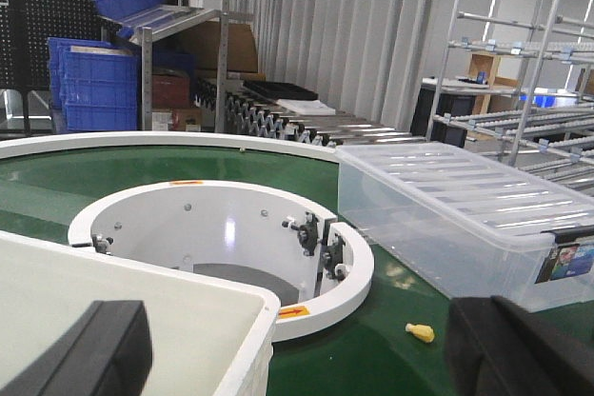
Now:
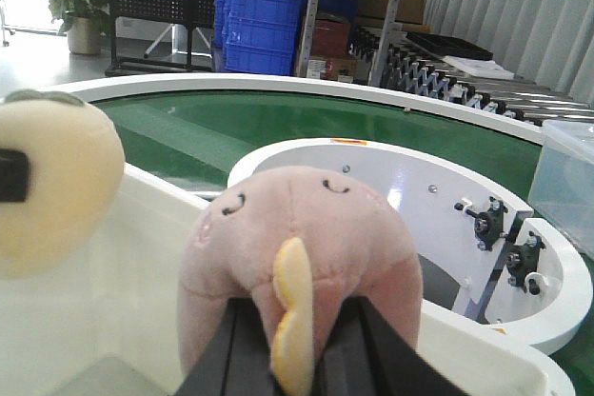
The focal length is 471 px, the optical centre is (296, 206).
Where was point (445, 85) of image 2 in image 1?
[280, 125]
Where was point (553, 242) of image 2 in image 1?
[349, 238]
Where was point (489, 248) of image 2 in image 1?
[312, 254]
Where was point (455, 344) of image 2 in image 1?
[216, 297]
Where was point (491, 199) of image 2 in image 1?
[306, 213]
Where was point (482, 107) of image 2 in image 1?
[310, 140]
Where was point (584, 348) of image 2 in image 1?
[369, 310]
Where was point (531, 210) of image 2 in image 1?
[335, 217]
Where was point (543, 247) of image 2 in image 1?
[343, 243]
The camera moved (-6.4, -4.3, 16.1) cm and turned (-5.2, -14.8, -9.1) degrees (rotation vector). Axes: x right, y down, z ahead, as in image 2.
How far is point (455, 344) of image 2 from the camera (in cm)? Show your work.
Same point in image 1: (216, 297)
Lens distortion: small
Corrected for the turn = (216, 297) rotated by (5.2, 14.8, 9.1) degrees = (329, 249)
Parallax in x = 329 - 455 = -126 px
Pixels from centre = 329 - 296 = 33 px
Depth = (focal length * move right - pixels from centre * move ahead) / parallax = (471 * (-6.4) - 33 * 16.1) / (-126) = (-3014.4 - 531.3) / (-126) = -3545.7 / (-126) = 28.1 cm
